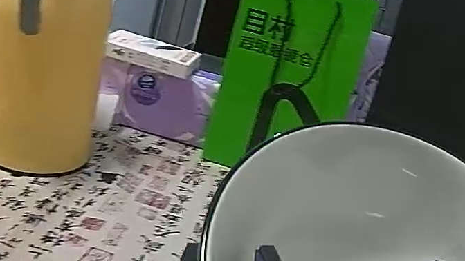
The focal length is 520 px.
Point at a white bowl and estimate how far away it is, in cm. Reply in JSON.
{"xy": [364, 204], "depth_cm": 18.5}
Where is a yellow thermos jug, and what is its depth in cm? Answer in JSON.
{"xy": [52, 1], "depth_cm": 50.1}
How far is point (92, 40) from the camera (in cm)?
55.2
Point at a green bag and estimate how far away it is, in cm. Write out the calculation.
Location: (298, 36)
Edge pixels: (225, 61), (350, 93)
Apparent span = sqrt((350 - 225)^2 + (93 - 61)^2) = 129 px
Actual span: about 17.7 cm
Depth = focal length * actual span / apparent span = 520 * 17.7 / 129 = 71.3 cm
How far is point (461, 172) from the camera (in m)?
0.177
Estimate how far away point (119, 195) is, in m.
0.568
